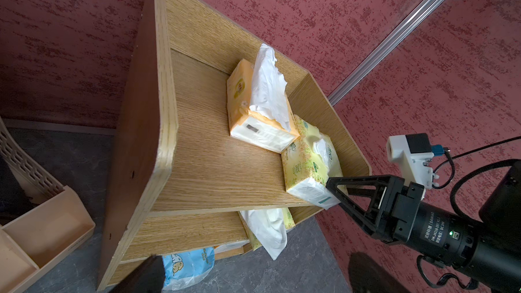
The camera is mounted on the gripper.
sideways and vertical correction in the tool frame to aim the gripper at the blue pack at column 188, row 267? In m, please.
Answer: left 0.137 / down 0.278
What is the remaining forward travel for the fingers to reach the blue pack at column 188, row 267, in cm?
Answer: 18.9
